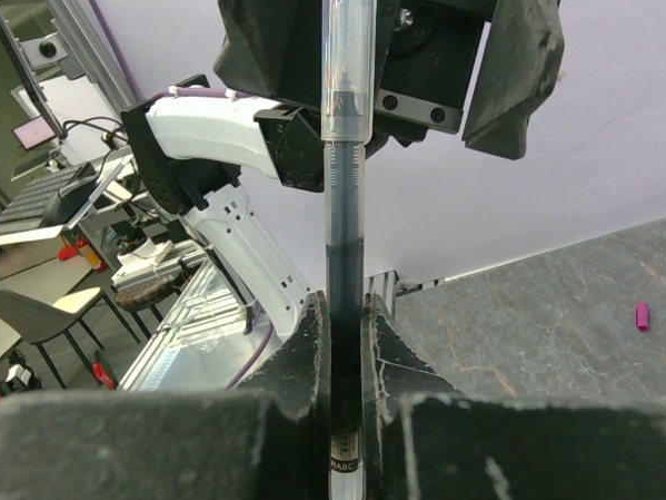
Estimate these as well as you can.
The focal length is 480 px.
Query: The spot at (512, 369) is less than 1000 millimetres from camera, true?
Result: Yep
Query: How far is the spot at (200, 141) from the spot at (359, 275)?
Result: They're about 345 millimetres apart.
Query: How far does the camera sit from the spot at (200, 141)?
Result: Roughly 429 millimetres.
Query: How far does the camera sit from the spot at (163, 143)?
Result: Estimated at 468 millimetres.
Query: What's the depth to the spot at (359, 275)?
Result: The spot at (359, 275) sits about 123 millimetres away.
Query: Depth to the spot at (624, 368), please.
Result: I'd estimate 515 millimetres.
Query: depth of the spot at (51, 7)
Result: About 716 millimetres.
Query: Measure how far the spot at (163, 143) and the spot at (512, 369) are from each other.
Result: It comes to 472 millimetres.
